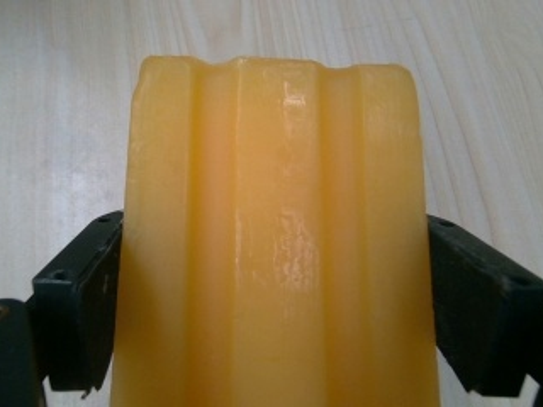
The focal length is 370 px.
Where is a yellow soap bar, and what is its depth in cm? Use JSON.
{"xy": [275, 297], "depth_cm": 7.5}
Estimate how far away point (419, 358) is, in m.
0.074
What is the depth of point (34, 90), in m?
0.217
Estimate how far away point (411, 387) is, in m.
0.073
